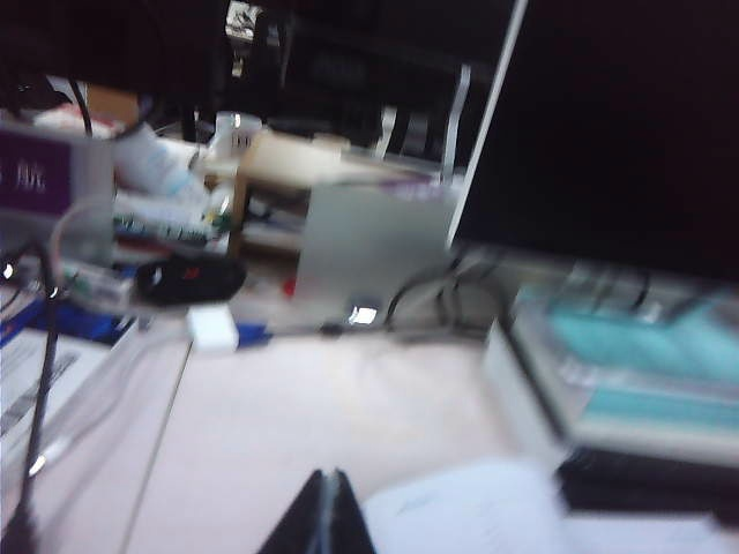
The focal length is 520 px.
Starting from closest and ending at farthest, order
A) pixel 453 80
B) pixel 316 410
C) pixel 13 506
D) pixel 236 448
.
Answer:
pixel 13 506
pixel 236 448
pixel 316 410
pixel 453 80

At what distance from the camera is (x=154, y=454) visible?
1.320 ft

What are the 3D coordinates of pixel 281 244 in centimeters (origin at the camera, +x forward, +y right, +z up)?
(64.2, -12.0, 4.2)

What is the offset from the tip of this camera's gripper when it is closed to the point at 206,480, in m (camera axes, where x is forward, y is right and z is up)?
(0.297, -0.120, -0.113)

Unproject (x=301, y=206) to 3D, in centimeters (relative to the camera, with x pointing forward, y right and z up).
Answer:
(63.8, -9.4, 8.8)

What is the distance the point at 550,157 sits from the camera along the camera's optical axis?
1.330 ft

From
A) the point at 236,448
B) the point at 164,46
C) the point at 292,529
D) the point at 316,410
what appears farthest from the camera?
the point at 164,46

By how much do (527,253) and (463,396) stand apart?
188mm

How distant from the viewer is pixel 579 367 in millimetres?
461

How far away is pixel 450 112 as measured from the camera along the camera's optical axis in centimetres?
68.9

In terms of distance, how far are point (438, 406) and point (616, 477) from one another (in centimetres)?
16.8

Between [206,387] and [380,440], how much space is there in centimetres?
16.5

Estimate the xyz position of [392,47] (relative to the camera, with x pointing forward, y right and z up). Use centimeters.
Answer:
(65.0, 1.6, 28.5)

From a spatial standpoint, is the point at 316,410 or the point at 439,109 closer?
the point at 316,410

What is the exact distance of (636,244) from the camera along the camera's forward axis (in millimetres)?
450

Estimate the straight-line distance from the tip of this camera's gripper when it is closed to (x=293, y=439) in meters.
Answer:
0.371

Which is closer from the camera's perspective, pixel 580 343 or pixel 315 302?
pixel 580 343

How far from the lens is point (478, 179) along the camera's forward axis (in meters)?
0.408

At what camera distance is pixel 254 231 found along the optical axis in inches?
24.92

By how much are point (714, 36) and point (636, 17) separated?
65 millimetres

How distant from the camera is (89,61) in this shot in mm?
581

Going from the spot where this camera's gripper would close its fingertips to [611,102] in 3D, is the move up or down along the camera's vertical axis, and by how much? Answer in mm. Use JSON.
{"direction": "up", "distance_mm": 169}

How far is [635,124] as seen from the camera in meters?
0.402

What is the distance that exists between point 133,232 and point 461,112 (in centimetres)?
42.9

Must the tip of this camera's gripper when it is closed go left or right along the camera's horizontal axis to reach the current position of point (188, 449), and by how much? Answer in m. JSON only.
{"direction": "left", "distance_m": 0.140}

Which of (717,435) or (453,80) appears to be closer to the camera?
(717,435)

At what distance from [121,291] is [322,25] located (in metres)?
0.384
